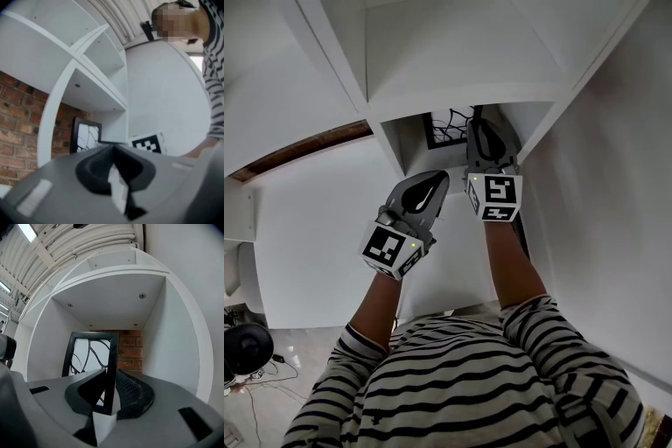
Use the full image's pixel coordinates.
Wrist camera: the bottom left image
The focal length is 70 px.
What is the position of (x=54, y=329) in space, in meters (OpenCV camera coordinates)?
(-0.154, -0.017, 0.143)

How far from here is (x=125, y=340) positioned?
0.352 meters

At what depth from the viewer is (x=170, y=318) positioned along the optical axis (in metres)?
0.081

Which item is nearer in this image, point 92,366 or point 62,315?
point 92,366

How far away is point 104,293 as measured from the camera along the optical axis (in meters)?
0.121

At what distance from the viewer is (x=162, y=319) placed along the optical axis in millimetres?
104

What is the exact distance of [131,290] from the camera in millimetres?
109

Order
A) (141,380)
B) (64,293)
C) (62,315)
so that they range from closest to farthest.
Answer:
(141,380) → (64,293) → (62,315)

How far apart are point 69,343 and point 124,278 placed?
0.172 meters

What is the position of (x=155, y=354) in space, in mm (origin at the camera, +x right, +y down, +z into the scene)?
(101, 44, 135)

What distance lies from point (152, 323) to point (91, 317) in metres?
0.187

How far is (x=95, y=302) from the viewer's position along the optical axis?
149mm

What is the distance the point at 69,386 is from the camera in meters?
0.043

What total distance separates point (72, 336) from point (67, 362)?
0.061 metres

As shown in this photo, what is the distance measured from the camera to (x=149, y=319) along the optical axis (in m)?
0.177

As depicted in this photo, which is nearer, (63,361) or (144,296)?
(144,296)

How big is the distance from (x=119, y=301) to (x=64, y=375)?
21.2 centimetres
